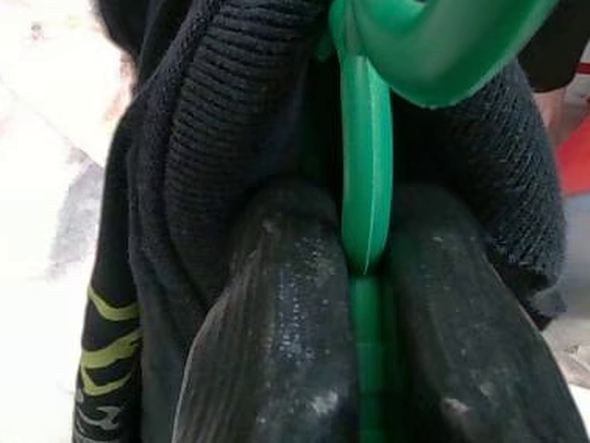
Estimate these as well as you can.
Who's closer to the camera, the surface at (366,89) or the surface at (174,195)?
surface at (366,89)
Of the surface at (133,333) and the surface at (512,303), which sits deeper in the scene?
surface at (133,333)
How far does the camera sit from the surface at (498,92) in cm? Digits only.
8.1
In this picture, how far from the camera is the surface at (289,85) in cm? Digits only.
8.2
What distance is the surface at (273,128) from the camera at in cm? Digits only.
8.5
